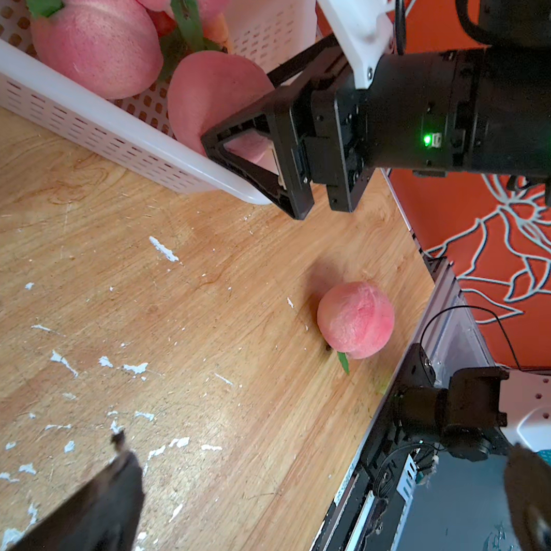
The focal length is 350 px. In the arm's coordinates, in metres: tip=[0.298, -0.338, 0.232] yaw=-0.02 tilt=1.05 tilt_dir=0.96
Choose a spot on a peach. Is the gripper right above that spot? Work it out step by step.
Peach: pixel (356, 309)
Spot straight below the gripper: (99, 428)
Offset right in the image ≈ 0.198 m
Offset up in the image ≈ 0.099 m
Image right, in the arm's axes = (cos(yaw), sin(yaw)) = (cos(-0.02), sin(-0.02)) = (1.000, -0.020)
Image up, in the arm's axes = (-sin(yaw), cos(yaw)) = (0.020, 1.000)
Move = offset right × image right + offset up × image up = 0.198 × (1.000, -0.020) + 0.099 × (0.020, 1.000) = (0.200, 0.095) m
Target = tip + move = (0.298, -0.338) + (0.200, 0.095) = (0.498, -0.243) m
Length of the move = √(0.200² + 0.095²) = 0.221 m
Lined up (within 0.02 m)? 0.221 ≥ 0.02, so no
